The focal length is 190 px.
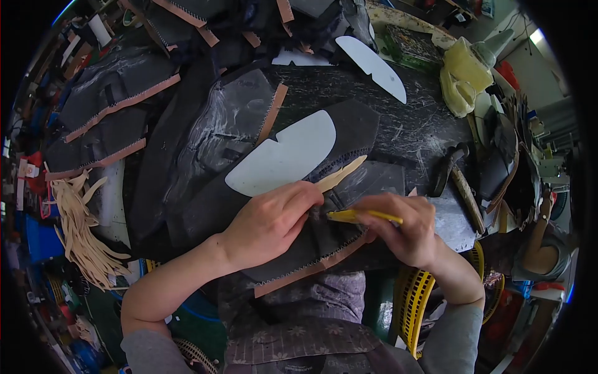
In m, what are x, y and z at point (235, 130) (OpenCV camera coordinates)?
(-0.086, -0.090, 0.262)

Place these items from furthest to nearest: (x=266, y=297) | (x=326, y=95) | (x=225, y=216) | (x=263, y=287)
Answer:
1. (x=266, y=297)
2. (x=326, y=95)
3. (x=263, y=287)
4. (x=225, y=216)

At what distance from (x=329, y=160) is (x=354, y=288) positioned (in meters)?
0.324

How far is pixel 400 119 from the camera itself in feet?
0.930

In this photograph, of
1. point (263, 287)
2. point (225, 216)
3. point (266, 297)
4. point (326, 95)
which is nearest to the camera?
point (225, 216)

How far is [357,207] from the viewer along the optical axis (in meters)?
0.178

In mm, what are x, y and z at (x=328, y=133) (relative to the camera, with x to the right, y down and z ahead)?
(49, -82, 257)

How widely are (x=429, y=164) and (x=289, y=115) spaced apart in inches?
10.18

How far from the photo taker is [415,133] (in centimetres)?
28.3

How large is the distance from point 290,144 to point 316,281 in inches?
11.29

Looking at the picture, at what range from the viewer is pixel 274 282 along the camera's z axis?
24.6 centimetres

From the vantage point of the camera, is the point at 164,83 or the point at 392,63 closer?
the point at 164,83

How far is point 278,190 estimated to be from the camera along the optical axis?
20.1 cm

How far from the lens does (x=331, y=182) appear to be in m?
0.261

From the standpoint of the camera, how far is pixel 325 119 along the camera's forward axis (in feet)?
0.856

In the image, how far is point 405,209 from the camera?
0.146m

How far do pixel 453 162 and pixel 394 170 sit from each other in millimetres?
145

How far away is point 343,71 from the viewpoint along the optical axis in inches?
11.19

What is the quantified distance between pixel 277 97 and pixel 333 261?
0.836 ft

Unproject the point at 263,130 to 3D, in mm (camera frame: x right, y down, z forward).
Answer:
(-45, -91, 269)

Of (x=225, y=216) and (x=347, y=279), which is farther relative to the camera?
(x=347, y=279)

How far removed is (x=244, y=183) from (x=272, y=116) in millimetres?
111

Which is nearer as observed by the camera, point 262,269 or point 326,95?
point 262,269
